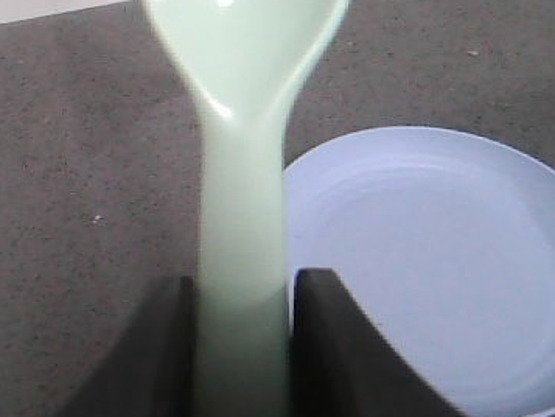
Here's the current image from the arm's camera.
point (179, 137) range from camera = 57.6 centimeters
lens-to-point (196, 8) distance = 13.0 centimeters
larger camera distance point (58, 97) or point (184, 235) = point (58, 97)
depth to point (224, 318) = 10.7 centimeters
